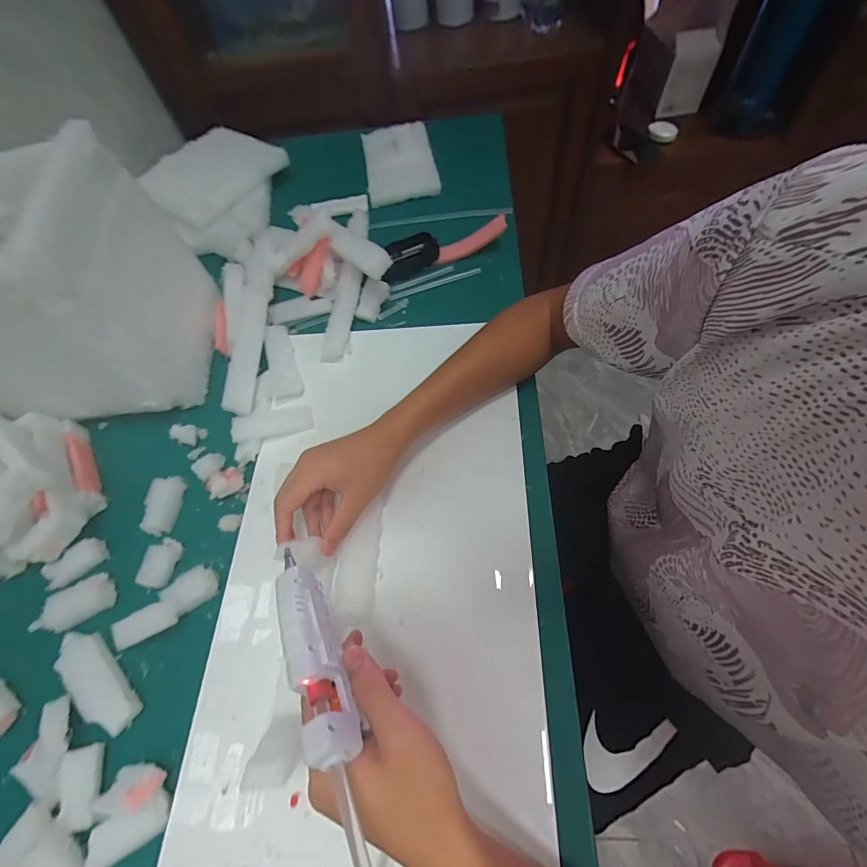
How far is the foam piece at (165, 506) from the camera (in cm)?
44.2
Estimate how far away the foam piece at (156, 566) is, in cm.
41.2
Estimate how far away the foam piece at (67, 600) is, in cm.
39.8
